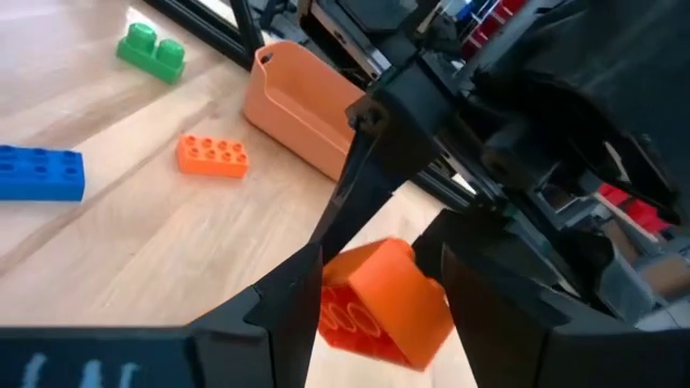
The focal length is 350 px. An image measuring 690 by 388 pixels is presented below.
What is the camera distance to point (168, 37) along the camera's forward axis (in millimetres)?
469

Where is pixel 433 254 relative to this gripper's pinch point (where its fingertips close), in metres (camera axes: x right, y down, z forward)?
(0.026, 0.006, 0.040)

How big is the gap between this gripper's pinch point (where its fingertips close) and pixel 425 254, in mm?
52

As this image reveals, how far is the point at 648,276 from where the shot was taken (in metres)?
2.828

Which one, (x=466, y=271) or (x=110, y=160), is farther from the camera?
(x=110, y=160)

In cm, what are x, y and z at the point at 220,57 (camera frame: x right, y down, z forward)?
(-18.5, -20.3, 51.1)

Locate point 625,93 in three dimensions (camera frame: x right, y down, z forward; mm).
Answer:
(62, -23, 77)

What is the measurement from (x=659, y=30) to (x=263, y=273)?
28.5cm

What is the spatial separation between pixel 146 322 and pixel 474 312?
221mm

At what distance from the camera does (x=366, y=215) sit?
5.10 inches

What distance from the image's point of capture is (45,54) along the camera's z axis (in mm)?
327

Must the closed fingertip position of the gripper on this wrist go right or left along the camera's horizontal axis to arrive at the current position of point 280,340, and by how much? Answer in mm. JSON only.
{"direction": "left", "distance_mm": 23}

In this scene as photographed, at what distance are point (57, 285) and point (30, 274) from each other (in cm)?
1.5

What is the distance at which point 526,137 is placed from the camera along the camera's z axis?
11.6cm

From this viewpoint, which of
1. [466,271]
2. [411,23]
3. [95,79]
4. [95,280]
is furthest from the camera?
[95,79]

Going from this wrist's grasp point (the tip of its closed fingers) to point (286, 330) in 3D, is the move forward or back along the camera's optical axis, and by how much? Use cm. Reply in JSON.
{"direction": "back", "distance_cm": 4.1}

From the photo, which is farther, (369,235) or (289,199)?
(369,235)

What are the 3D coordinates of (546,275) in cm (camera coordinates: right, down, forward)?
(7.3, 2.9, 12.8)

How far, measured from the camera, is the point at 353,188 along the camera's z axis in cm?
12.7

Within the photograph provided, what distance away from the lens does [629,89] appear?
0.253 ft

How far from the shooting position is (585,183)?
4.92 inches

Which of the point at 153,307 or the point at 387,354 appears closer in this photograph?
the point at 387,354

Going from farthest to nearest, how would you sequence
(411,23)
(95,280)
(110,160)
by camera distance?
1. (110,160)
2. (95,280)
3. (411,23)

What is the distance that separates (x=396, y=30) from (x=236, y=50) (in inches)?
18.79

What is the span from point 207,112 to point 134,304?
247 millimetres

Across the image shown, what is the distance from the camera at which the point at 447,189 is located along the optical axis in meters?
0.618

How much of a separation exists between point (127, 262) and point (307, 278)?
21.7cm
